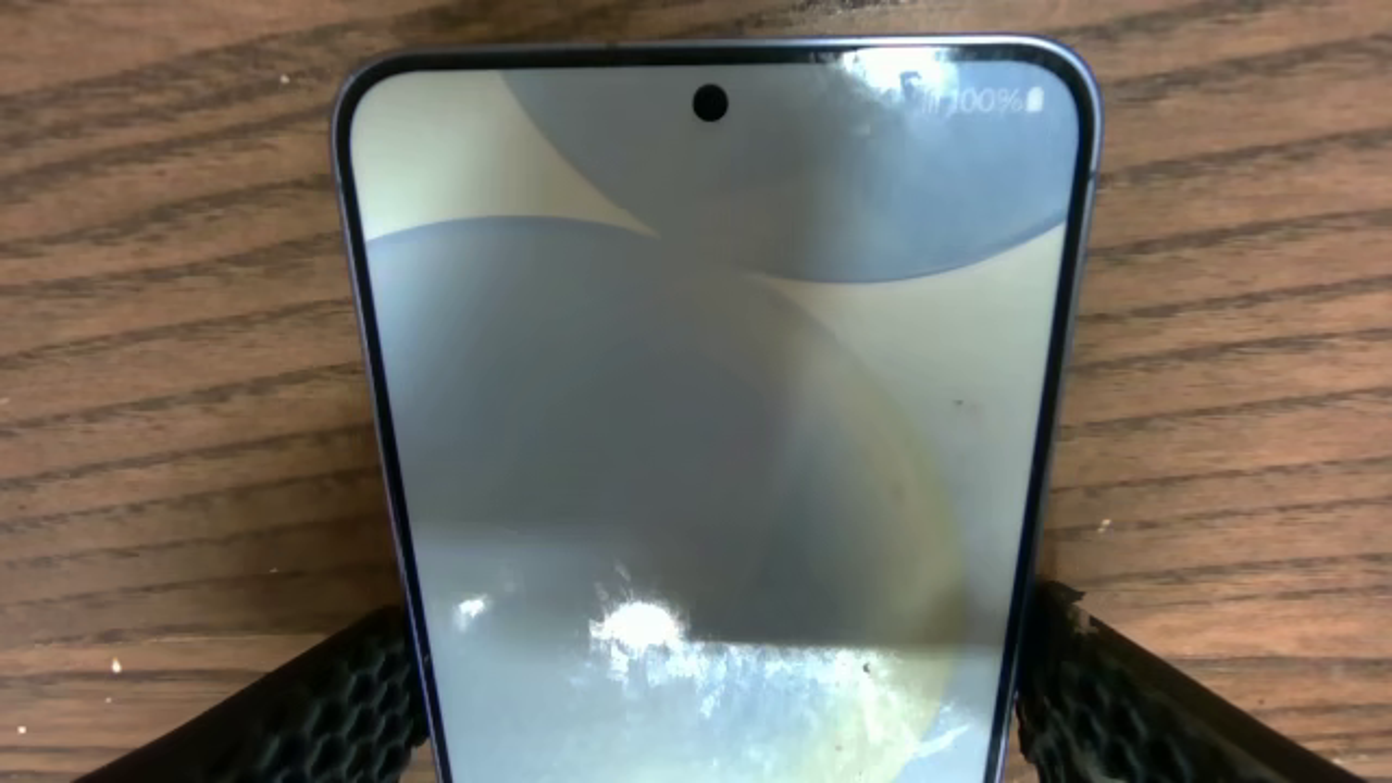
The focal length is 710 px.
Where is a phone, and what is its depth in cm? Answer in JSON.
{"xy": [718, 249], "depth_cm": 6.9}
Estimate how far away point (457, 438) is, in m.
0.08
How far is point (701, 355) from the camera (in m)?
0.07
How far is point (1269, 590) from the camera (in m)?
0.10
